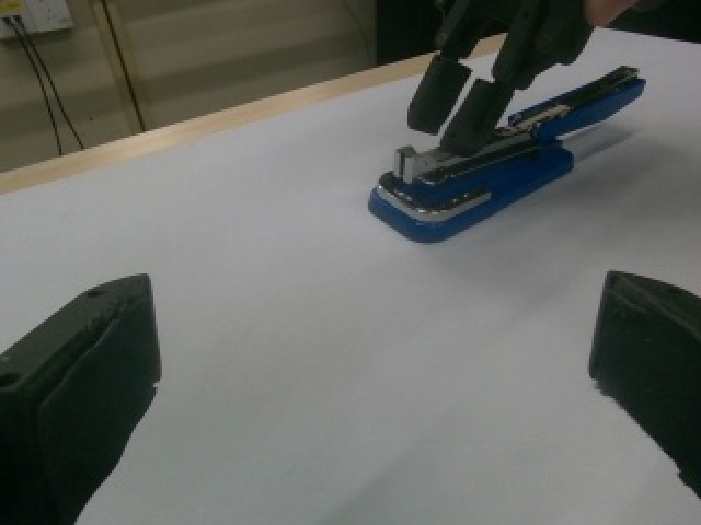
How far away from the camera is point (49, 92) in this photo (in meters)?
1.168

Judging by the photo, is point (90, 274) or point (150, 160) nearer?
point (90, 274)

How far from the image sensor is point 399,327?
20.9cm

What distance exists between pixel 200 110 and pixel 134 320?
5.017 ft

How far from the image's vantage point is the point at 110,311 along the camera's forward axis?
0.075 meters

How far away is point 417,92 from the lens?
266 mm

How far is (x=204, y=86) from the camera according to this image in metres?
1.439

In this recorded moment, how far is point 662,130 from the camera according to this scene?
35.3 cm

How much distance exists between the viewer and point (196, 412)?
0.178 meters

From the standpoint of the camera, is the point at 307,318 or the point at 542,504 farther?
the point at 307,318

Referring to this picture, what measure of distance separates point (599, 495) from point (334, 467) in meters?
0.084

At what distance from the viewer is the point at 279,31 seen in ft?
4.938

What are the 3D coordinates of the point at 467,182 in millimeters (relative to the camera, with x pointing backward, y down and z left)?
(-271, -45, -66)

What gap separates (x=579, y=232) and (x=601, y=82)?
13.8cm

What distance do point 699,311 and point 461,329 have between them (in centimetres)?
13.2

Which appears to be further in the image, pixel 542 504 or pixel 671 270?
pixel 671 270

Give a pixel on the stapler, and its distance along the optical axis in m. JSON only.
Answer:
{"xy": [507, 165], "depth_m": 0.287}

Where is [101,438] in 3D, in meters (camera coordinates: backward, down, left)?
(-0.071, 0.027, 0.038)
